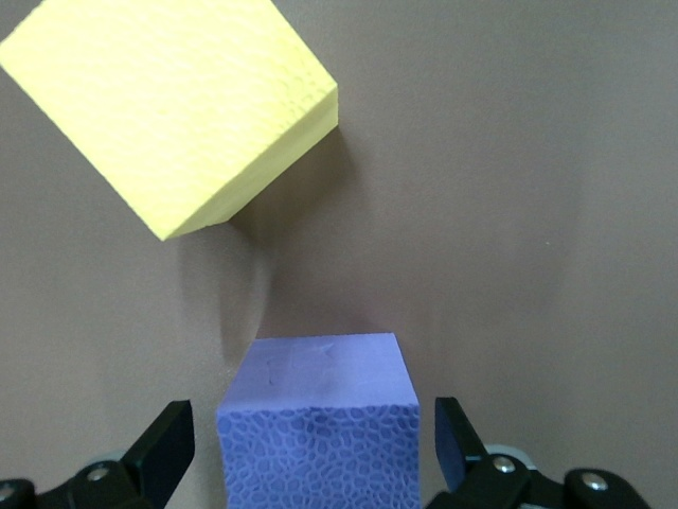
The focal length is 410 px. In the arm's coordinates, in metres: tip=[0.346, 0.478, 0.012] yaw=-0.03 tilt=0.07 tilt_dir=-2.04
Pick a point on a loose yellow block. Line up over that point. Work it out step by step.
Loose yellow block: at (181, 105)
Spot straight below the gripper: (314, 405)
Error right in the image ≈ -0.026 m
Error up in the image ≈ 0.107 m
Image right, in the arm's axes = (cos(yaw), sin(yaw)) = (cos(-0.03), sin(-0.03)) = (1.000, -0.030)
Image up, in the arm's axes = (-sin(yaw), cos(yaw)) = (0.030, 1.000)
Move = error right × image right + error up × image up = -0.026 × (1.000, -0.030) + 0.107 × (0.030, 1.000) = (-0.023, 0.108) m
New position = tip + move = (0.346, 0.478) + (-0.023, 0.108) = (0.323, 0.586) m
Distance to move = √((-0.023)² + 0.108²) = 0.110 m
Lined up to begin with (within 0.02 m)? 0.110 ≥ 0.02, so no
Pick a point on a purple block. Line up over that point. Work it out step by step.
Purple block: at (316, 424)
Spot straight below the gripper: (314, 405)
Error right in the image ≈ 0.005 m
Error up in the image ≈ 0.020 m, ignoring height (the point only appears below the landing spot because of the viewpoint)
Image right, in the arm's axes = (cos(yaw), sin(yaw)) = (cos(-0.03), sin(-0.03)) = (1.000, -0.030)
Image up, in the arm's axes = (-sin(yaw), cos(yaw)) = (0.030, 1.000)
Move = error right × image right + error up × image up = 0.005 × (1.000, -0.030) + 0.020 × (0.030, 1.000) = (0.006, 0.020) m
New position = tip + move = (0.346, 0.478) + (0.006, 0.020) = (0.352, 0.498) m
Distance to move = √(0.006² + 0.020²) = 0.021 m
Lined up to begin with (within 0.02 m)? 0.021 ≥ 0.02, so no
